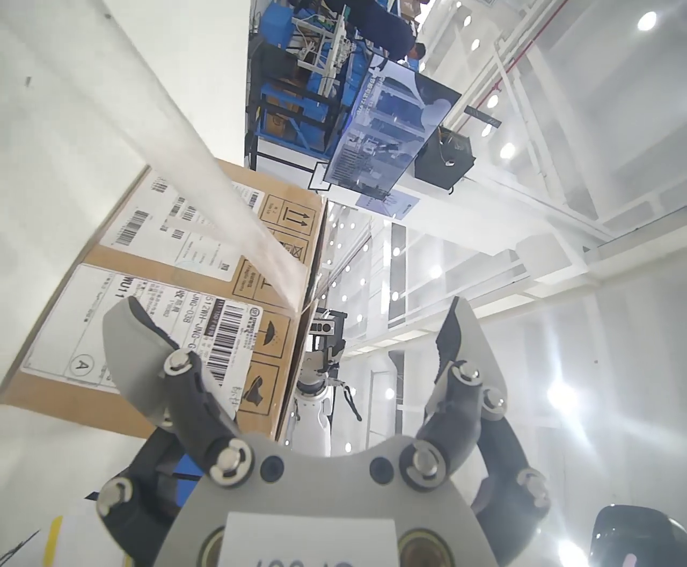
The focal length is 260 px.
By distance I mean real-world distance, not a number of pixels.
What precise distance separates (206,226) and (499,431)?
22.5 centimetres

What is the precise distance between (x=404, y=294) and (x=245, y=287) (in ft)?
18.736

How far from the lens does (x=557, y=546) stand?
2882mm

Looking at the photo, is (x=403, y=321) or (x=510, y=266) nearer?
(x=510, y=266)

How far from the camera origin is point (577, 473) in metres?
3.014

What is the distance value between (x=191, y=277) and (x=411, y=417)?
5.515 meters

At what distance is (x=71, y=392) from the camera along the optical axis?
0.139m

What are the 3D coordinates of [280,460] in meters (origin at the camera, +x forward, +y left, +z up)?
(0.059, 0.011, -0.040)

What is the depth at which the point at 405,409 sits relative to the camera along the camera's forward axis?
4968 millimetres

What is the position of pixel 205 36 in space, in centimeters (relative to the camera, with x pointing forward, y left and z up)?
(23.8, 12.3, 25.2)

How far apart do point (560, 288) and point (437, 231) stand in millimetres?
1987

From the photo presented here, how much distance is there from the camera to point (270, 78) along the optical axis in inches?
89.05

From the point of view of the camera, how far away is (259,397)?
0.562 feet

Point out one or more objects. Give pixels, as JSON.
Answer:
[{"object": "tape", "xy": [214, 176]}]

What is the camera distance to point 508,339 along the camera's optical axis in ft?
14.167

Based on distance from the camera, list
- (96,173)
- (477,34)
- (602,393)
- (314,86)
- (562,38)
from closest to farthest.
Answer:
(96,173) < (314,86) < (602,393) < (562,38) < (477,34)

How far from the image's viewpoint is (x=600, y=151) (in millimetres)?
3073

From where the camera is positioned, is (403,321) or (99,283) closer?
(99,283)
